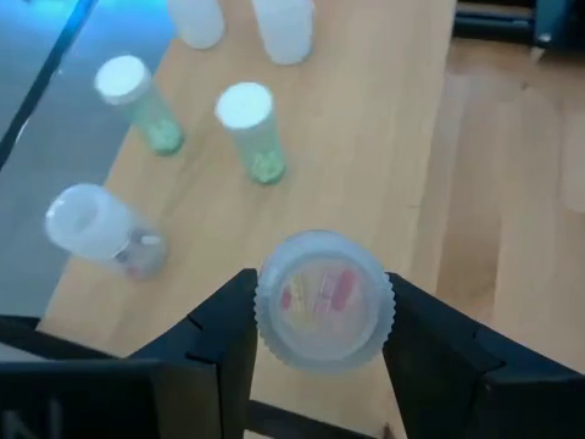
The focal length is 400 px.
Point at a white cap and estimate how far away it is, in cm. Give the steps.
Location: (122, 78)
Opposite edges: (100, 95), (143, 65)
Size in the image = √((143 − 100)² + (95 − 65)²) = 52 px
Physical size ≈ 2.7 cm
Distance from the camera = focal length × physical size / size in the image = 400 × 2.7 / 52 = 20.8 cm
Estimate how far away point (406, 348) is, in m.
0.08
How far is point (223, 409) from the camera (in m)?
0.06
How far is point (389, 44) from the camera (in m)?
0.26
